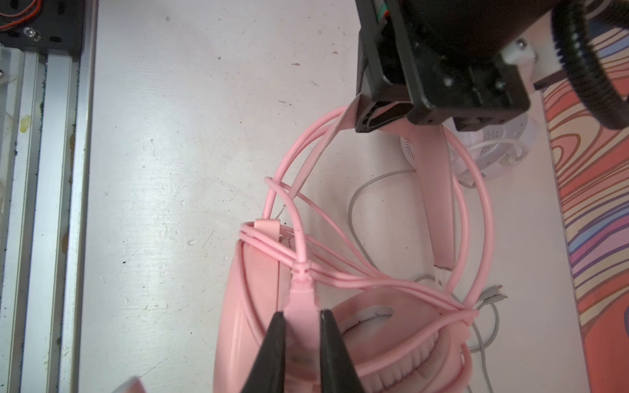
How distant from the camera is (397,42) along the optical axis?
0.367 ft

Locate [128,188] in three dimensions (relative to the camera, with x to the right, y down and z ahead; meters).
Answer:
(-0.207, -0.009, 0.244)

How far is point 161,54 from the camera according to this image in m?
0.268

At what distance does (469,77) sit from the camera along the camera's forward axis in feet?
0.373

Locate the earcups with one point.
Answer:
(396,343)

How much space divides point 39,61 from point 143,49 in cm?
10.4

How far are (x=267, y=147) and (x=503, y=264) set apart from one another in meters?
0.403

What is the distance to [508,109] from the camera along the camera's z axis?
0.116m

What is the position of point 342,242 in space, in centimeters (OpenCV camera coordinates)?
(3.6, 5.7, 30.6)

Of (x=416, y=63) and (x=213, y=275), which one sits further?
(x=213, y=275)

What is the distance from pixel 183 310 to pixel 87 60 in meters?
0.286

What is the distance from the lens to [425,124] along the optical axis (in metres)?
0.113

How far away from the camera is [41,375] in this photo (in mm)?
208

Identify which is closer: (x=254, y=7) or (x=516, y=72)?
(x=516, y=72)

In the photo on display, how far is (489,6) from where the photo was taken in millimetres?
90

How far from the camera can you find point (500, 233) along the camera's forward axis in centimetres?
38.3

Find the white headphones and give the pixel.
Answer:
(492, 145)

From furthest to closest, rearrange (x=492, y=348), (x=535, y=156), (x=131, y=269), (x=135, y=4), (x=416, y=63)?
(x=535, y=156) > (x=492, y=348) > (x=135, y=4) > (x=131, y=269) > (x=416, y=63)

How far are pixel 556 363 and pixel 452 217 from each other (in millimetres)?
416
